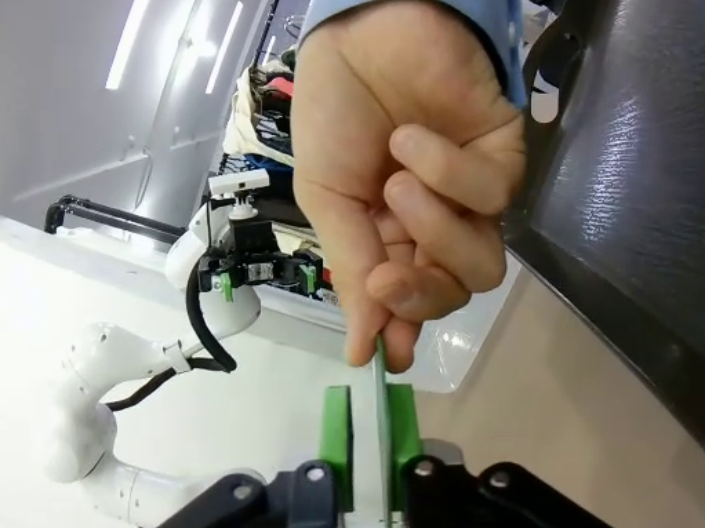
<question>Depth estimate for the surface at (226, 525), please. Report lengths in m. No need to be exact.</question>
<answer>The camera is 0.09 m from the surface at (226, 525).</answer>
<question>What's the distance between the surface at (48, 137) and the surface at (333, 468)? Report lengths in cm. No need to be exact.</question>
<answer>About 284 cm.</answer>
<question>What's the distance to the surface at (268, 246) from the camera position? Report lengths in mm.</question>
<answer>Somewhere near 638 mm.</answer>
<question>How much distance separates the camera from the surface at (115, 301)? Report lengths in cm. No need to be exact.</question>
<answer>Maybe 175 cm.</answer>
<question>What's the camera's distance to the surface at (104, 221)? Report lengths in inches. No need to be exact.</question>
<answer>Looks like 81 in.</answer>
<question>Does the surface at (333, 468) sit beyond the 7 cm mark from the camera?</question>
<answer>yes</answer>
